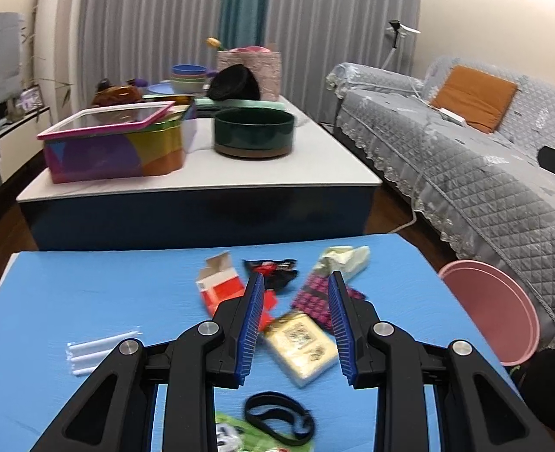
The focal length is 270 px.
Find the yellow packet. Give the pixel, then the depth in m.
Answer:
[301, 342], 0.244 m

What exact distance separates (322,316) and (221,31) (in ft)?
6.789

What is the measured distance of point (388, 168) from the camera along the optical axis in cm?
115.3

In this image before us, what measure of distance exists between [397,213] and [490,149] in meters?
0.514

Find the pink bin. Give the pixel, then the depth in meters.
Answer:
[495, 311], 0.411 meters

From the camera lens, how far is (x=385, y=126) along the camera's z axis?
1155mm

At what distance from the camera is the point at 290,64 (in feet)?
6.125

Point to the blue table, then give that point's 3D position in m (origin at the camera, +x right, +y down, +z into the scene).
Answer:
(79, 284), at (-0.279, 0.085, 0.292)

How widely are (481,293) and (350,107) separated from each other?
1367mm

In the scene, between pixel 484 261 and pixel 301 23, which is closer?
pixel 484 261

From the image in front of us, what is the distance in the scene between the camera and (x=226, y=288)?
304 millimetres

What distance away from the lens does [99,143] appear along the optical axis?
296 mm

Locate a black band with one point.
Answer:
(277,411)

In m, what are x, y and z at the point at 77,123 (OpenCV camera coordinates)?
(-0.359, -0.172, 0.348)

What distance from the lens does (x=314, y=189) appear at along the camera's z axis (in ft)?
1.198

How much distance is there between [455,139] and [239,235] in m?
0.832

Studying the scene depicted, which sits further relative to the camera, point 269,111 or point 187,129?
point 269,111

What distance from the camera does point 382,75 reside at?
151.3 cm

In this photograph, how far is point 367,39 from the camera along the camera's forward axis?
70.63 inches

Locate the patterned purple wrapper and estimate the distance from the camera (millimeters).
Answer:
(316, 301), 300 millimeters

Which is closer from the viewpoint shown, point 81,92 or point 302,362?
point 302,362

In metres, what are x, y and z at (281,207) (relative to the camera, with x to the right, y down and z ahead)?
(0.005, -0.026, 0.371)

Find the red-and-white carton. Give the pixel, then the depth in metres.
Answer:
[221,286], 0.302 metres
